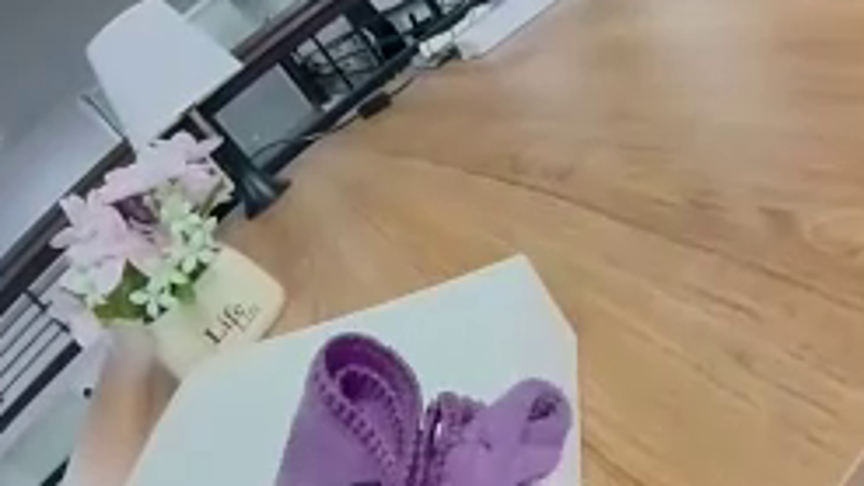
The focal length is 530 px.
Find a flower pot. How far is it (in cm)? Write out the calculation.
Position in the image: (232, 309)
Opposite edges: (169, 369), (263, 270)
Apparent size = sqrt((263 - 169)^2 + (369 - 270)^2) = 137 px
Real size ≈ 12.1 cm
Distance = focal length * real size / apparent size = 530 * 12.1 / 137 = 46.8 cm
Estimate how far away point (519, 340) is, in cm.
18.3
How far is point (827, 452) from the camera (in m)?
0.141
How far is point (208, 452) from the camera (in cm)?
23.4
